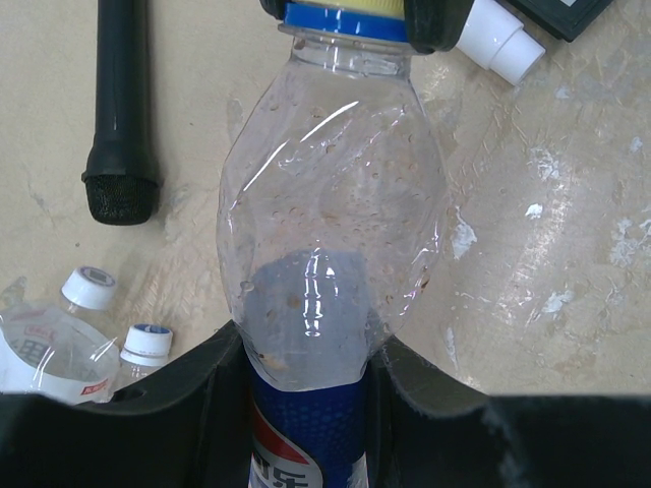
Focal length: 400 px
spatial distance pixel (114, 99) to the held bottle at pixel (331, 225): 27.1 cm
the held bottle at pixel (331, 225) distance to camera: 8.4 cm
range to pixel (261, 221): 8.2 cm
estimated 3D distance, pixel (317, 323) to pixel (257, 131): 4.3 cm
